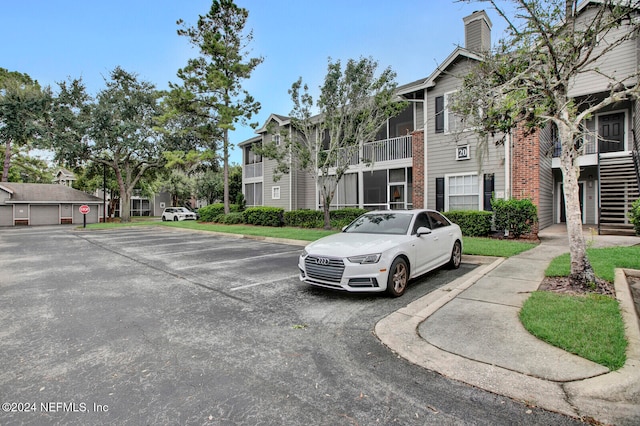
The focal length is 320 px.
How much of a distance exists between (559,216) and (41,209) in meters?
50.9

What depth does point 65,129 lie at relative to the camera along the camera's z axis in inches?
1265

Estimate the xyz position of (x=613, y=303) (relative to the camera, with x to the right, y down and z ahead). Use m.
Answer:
(4.01, 1.24, 4.43)

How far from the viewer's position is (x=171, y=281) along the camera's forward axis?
683cm

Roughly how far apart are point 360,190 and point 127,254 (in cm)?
1181

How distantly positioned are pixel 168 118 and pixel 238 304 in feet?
87.8

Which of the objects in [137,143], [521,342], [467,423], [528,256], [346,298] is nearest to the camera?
[467,423]

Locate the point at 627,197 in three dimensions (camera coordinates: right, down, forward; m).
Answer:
(12.30, -0.62, 12.97)

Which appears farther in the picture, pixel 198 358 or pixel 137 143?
pixel 137 143

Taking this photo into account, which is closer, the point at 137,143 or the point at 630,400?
the point at 630,400

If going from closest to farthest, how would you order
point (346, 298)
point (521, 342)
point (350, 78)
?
point (521, 342) < point (346, 298) < point (350, 78)

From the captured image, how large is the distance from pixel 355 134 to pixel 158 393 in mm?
13819

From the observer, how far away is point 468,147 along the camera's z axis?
544 inches

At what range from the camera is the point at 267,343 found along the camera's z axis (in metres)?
3.71

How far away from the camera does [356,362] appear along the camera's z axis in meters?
3.25

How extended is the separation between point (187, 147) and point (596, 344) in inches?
1439

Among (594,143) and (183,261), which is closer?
(183,261)

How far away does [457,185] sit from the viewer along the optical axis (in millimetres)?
14273

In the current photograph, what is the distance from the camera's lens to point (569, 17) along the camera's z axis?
18.5ft

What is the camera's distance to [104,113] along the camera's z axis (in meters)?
31.8

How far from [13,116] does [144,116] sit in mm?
10968

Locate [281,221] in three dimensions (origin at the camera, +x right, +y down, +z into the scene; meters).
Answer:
(-2.45, 0.54, 20.64)

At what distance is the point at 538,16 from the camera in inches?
217
